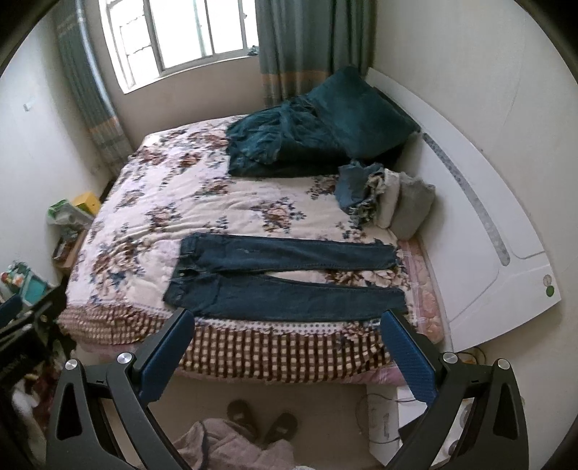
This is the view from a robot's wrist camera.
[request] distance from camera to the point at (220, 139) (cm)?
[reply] 135.4 cm
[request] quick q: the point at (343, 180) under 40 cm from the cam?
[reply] no
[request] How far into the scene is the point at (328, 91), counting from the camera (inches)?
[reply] 43.0 in
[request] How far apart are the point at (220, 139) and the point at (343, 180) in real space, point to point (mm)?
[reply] 914 mm
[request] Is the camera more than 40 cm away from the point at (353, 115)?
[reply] yes
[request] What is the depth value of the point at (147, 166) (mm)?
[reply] 1257 mm
